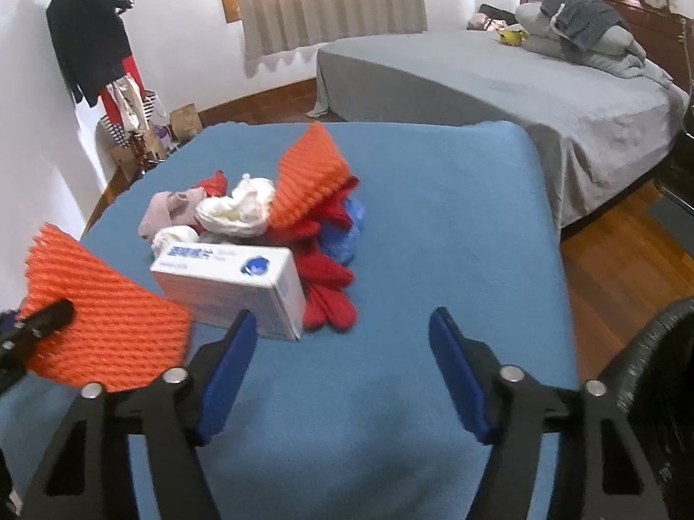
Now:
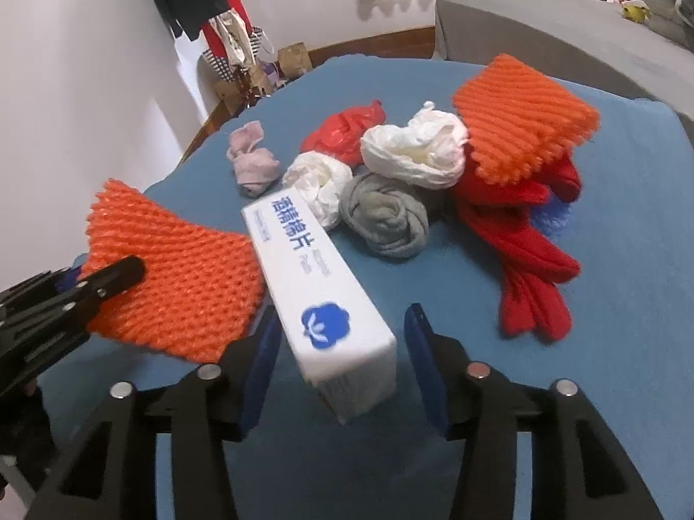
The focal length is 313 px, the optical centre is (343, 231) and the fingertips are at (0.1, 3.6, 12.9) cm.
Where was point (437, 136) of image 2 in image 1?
[243, 200]
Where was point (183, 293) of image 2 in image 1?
[109, 335]
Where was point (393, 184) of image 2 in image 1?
[222, 237]
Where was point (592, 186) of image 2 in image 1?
[395, 211]
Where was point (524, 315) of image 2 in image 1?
[315, 314]
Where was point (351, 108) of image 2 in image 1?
[203, 179]
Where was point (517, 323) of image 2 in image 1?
[311, 320]
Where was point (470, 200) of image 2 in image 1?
[276, 241]
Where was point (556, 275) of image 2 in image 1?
[337, 283]
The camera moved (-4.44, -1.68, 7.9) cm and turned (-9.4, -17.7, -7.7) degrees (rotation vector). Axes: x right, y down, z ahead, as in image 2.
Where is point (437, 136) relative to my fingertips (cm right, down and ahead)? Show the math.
Match in image 1: (243, 200)
Lens distortion: too large to triangulate
Estimated depth ≈ 14.4 cm
Right of the camera ≈ 4.6 cm
Down from the camera ≈ -4.7 cm
From the fingertips = (right, down, depth) - fingertips = (4.6, -4.7, 14.4) - (0.1, 3.6, 12.9) = (4.5, -8.3, 1.5) cm
Is that point where the fingertips would close? no
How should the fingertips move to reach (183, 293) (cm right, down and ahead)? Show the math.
Match in image 1: (109, 335)
Lens distortion: too large to triangulate
Estimated depth ≈ 16.7 cm
Right of the camera ≈ -9.6 cm
Down from the camera ≈ 3.7 cm
From the fingertips = (right, down, depth) - fingertips = (-9.6, 3.7, 16.7) - (0.1, 3.6, 12.9) = (-9.7, 0.1, 3.8) cm
Is that point where the fingertips would close? no
